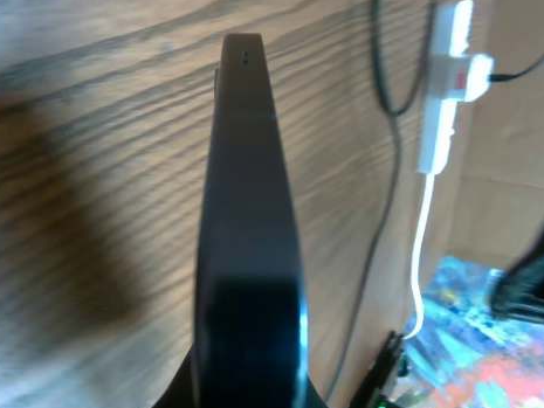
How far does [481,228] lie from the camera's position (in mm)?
929

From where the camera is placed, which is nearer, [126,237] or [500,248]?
[126,237]

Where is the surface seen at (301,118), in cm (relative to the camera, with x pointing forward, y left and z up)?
(24.9, -1.9, 5.5)

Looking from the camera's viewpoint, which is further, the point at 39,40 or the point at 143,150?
the point at 143,150

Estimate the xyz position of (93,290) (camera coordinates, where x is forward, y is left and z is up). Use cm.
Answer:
(14.7, 7.1, -3.5)

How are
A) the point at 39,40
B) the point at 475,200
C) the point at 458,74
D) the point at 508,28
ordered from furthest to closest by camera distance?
the point at 475,200 > the point at 508,28 > the point at 458,74 > the point at 39,40

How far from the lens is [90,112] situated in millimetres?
130

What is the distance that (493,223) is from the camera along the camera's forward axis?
0.909 meters

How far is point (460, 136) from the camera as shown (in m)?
0.761

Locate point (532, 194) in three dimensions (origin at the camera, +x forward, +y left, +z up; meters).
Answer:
(0.840, -0.555, 0.020)

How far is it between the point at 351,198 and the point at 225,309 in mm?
309

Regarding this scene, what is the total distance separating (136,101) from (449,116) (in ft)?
1.497

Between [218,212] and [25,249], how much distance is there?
0.310ft

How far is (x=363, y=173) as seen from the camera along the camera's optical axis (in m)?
0.363

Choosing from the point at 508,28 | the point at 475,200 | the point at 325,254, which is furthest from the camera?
the point at 475,200

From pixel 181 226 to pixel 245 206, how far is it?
121mm

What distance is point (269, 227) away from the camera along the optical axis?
63 millimetres

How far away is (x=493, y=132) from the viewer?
0.838 meters

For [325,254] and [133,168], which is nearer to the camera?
[133,168]

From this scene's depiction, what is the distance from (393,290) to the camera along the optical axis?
1.890ft

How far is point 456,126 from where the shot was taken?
27.72 inches

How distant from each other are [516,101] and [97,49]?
878 mm

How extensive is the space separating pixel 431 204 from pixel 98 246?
625mm
